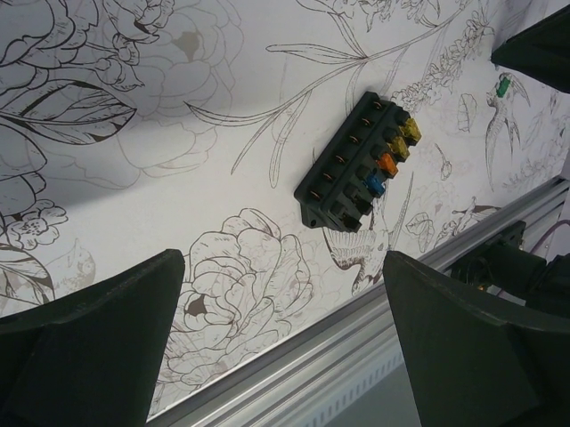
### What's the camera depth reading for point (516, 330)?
~6.4 centimetres.

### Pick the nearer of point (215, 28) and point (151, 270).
Point (151, 270).

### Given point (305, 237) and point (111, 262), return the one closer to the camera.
Point (111, 262).

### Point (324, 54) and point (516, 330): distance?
~19.6 centimetres.

